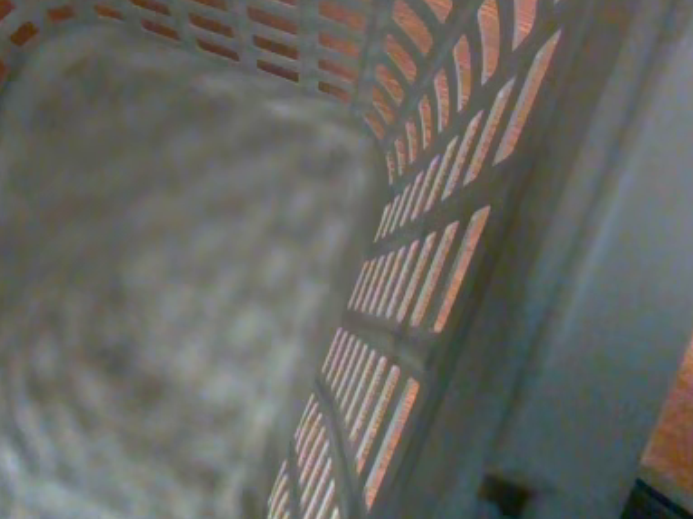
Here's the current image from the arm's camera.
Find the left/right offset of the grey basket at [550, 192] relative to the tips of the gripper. Around 3.6 cm to the right.
